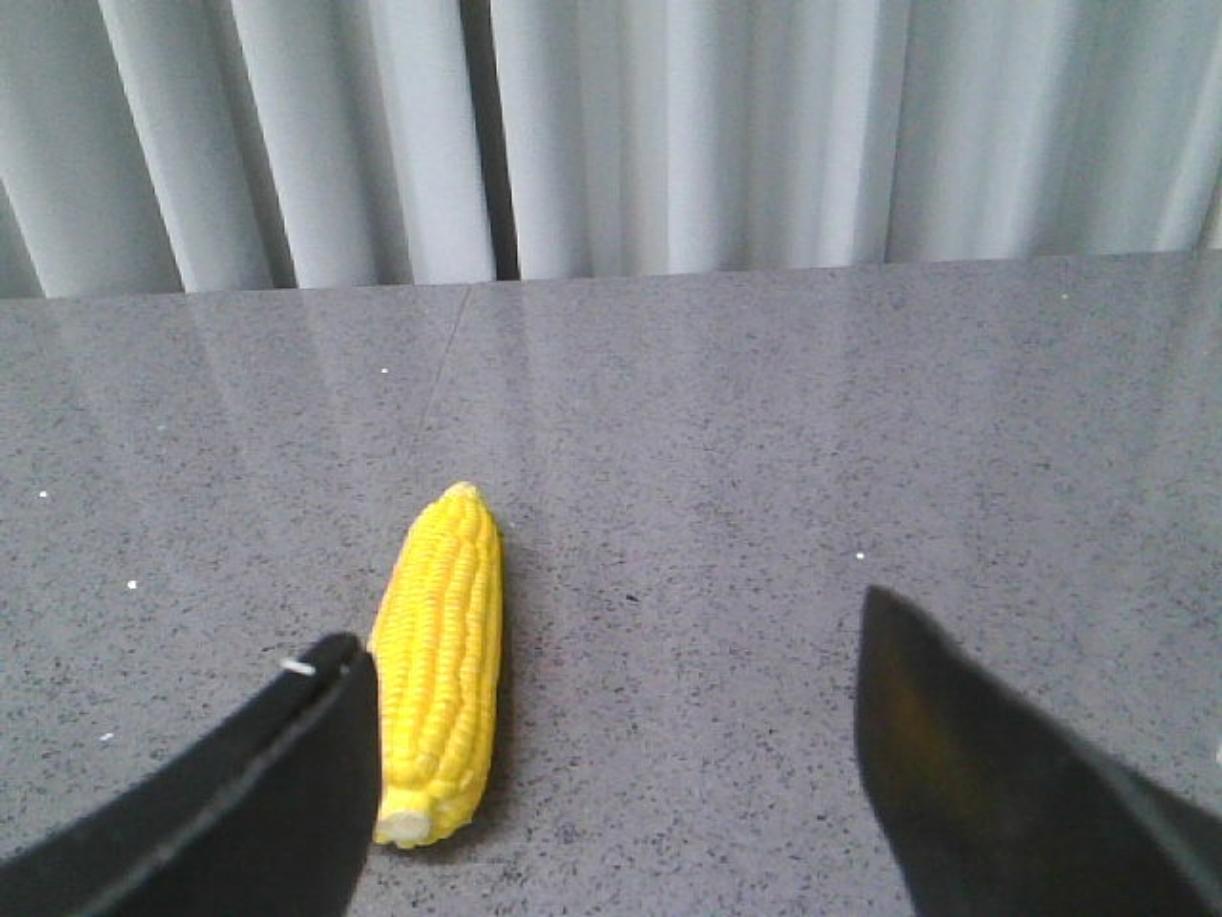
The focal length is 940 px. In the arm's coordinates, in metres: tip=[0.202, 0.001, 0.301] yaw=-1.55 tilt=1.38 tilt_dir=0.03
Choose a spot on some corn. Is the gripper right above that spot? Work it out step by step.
Corn: pixel (434, 644)
Where the gripper would land: below the picture
Error right in the picture ≈ -0.077 m
Error up in the picture ≈ 0.160 m
Picture right, in the arm's axes = (cos(yaw), sin(yaw)) = (cos(-1.55), sin(-1.55)) = (0.021, -1.000)
Picture up, in the arm's axes = (-sin(yaw), cos(yaw)) = (1.000, 0.021)
Move = error right × picture right + error up × picture up = -0.077 × (0.021, -1.000) + 0.160 × (1.000, 0.021) = (0.158, 0.080) m
New position = tip + move = (0.202, 0.001) + (0.158, 0.080) = (0.360, 0.081) m
Distance to move = √(0.158² + 0.080²) = 0.177 m
Lined up (within 0.02 m)? 0.177 ≥ 0.02, so no
